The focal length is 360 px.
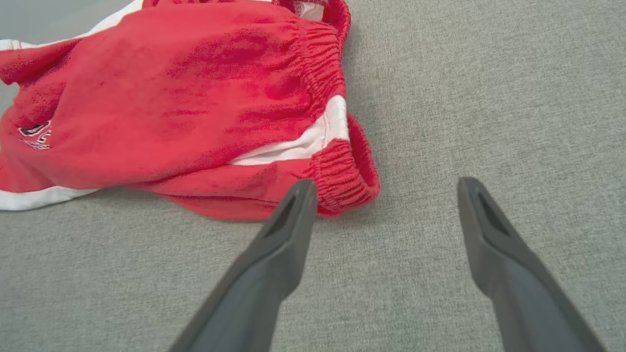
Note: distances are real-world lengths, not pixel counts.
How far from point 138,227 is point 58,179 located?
0.06 meters

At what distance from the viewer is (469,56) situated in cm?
19.1

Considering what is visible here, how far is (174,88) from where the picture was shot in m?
0.20

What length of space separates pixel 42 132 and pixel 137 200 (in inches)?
3.70

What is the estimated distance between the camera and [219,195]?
0.18 meters

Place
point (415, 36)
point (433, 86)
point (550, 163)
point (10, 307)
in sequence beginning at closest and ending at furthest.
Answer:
point (550, 163) → point (433, 86) → point (415, 36) → point (10, 307)

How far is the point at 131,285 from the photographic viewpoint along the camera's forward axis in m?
0.22

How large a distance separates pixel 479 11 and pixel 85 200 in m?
0.28

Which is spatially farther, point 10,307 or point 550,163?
point 10,307

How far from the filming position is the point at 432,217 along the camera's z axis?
0.534ft

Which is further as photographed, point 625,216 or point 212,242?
point 212,242

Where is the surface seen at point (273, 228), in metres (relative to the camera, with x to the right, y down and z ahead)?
(-0.009, 0.013, 0.092)

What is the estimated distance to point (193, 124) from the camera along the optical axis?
19.7cm

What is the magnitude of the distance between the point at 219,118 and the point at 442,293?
13.4cm

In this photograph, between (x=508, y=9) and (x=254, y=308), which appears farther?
(x=508, y=9)

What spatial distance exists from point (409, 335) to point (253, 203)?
9.5cm

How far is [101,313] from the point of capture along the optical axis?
0.22 meters

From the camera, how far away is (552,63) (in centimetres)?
16.9

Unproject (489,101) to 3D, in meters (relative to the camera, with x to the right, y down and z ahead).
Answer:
(0.092, -0.039, 0.174)

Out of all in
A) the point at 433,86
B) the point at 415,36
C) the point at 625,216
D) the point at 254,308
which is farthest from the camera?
the point at 415,36

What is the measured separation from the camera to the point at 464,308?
14.5 centimetres

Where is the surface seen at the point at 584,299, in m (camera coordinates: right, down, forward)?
(0.107, 0.050, 0.127)
